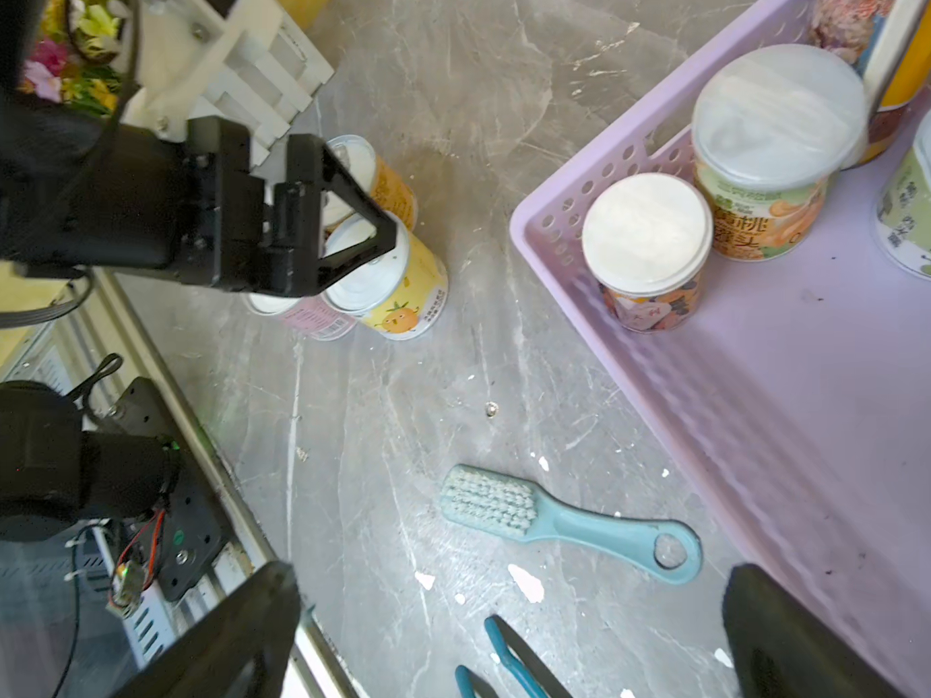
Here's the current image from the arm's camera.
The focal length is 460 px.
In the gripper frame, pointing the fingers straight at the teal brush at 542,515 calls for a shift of 1.0 inches right and 5.4 inches down.
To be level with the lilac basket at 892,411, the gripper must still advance 5.4 inches.
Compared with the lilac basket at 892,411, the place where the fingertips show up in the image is lower.
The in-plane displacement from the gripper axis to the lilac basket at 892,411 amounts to 8.2 inches right and 2.3 inches down.
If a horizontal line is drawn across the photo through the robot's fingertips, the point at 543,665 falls below it.
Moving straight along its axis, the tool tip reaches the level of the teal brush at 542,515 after 5.7 inches.
